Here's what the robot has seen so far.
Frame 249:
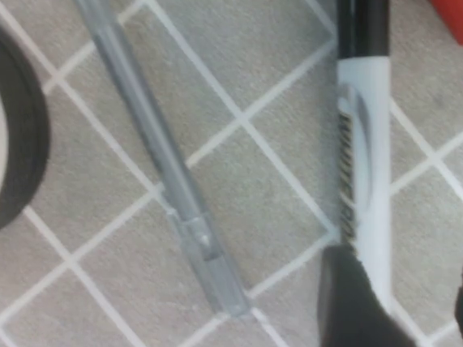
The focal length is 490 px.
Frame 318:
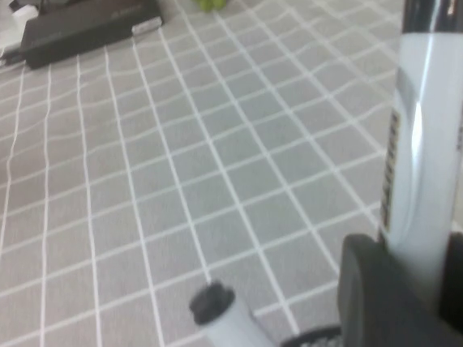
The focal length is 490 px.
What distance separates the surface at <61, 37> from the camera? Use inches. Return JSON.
{"value_in": 26.1}
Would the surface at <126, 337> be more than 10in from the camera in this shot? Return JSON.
{"value": true}
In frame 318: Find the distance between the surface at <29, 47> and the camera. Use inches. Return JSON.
{"value_in": 26.1}
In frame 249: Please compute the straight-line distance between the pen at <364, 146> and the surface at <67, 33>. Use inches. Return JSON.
{"value_in": 4.0}
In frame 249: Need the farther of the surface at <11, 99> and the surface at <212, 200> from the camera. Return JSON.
{"value": "surface at <212, 200>"}
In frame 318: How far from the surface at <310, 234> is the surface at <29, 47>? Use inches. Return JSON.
{"value_in": 19.8}
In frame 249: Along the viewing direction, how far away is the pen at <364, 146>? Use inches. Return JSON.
{"value_in": 5.9}
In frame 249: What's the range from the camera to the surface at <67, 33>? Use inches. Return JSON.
{"value_in": 6.3}
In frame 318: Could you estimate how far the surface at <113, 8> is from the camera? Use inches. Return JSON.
{"value_in": 27.2}
